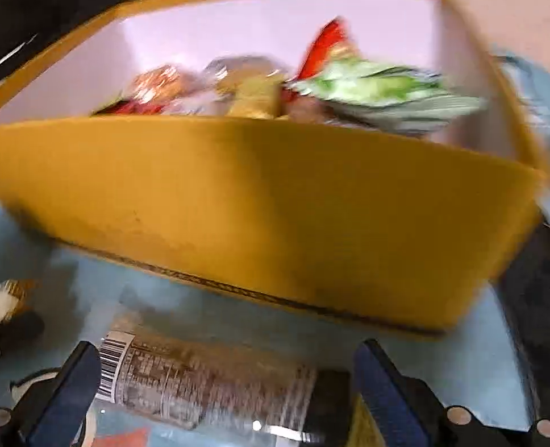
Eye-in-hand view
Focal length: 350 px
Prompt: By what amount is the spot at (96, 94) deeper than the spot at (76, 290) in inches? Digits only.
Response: 4

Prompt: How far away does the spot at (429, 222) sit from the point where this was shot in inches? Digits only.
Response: 4

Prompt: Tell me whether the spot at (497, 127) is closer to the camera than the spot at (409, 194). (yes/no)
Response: no

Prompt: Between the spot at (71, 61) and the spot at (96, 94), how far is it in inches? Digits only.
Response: 2

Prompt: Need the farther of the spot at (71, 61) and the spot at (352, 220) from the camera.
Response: spot at (71, 61)

